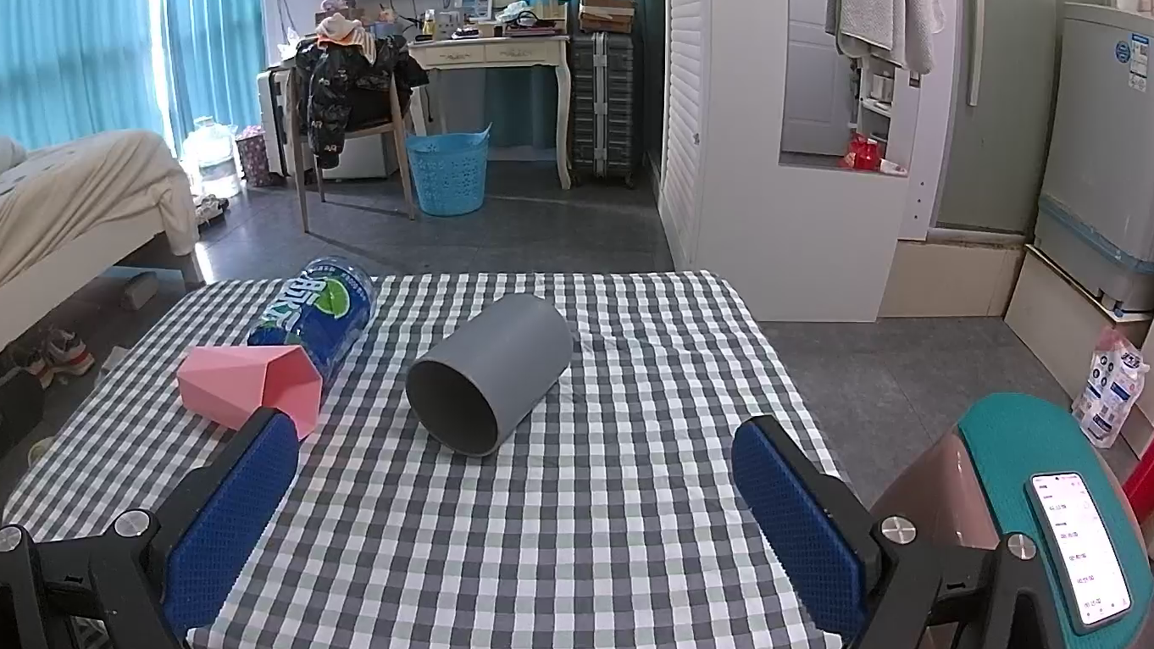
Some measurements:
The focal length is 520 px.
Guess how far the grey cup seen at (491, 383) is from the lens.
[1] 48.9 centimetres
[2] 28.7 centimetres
2
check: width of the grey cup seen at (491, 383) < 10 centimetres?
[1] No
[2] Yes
2
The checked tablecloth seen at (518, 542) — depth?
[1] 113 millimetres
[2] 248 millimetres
2
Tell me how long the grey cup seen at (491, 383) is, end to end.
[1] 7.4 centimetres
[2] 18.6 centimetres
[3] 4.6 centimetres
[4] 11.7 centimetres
4
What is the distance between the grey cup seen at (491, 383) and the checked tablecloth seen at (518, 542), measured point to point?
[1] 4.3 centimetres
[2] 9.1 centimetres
2
